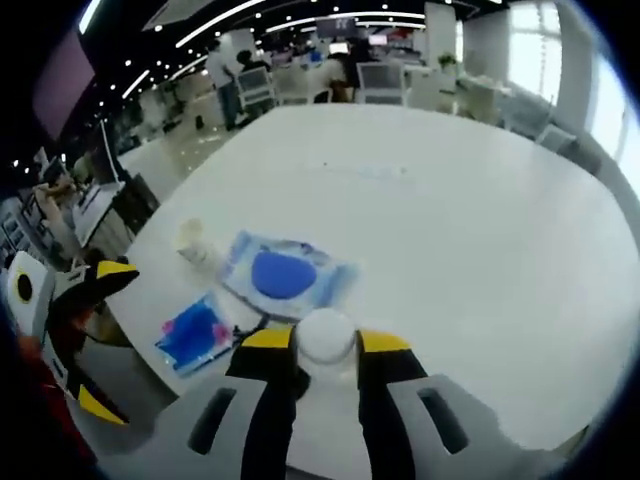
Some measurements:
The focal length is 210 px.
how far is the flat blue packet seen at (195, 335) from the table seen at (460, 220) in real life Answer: 50.5 cm.
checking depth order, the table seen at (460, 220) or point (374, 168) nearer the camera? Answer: The table seen at (460, 220).
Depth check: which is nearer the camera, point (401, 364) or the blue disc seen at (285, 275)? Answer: Point (401, 364).
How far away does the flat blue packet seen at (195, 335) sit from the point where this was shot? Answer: 25.4 cm.
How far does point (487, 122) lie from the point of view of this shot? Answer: 198.7 cm.
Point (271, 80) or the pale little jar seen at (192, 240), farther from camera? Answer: Point (271, 80).
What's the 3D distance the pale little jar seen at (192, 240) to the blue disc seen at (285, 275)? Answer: 16.9 cm.
